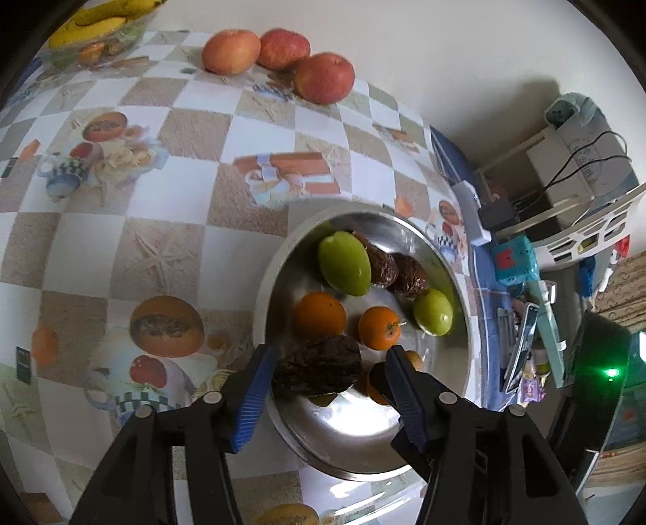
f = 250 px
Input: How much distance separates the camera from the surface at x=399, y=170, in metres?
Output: 0.288m
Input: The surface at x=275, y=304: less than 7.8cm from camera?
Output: no
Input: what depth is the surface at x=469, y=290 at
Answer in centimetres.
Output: 31.9cm
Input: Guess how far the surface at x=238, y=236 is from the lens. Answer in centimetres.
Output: 17.5cm
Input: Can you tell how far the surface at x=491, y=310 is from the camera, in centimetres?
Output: 35.2cm
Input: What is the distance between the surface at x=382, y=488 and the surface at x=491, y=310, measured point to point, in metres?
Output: 0.325m
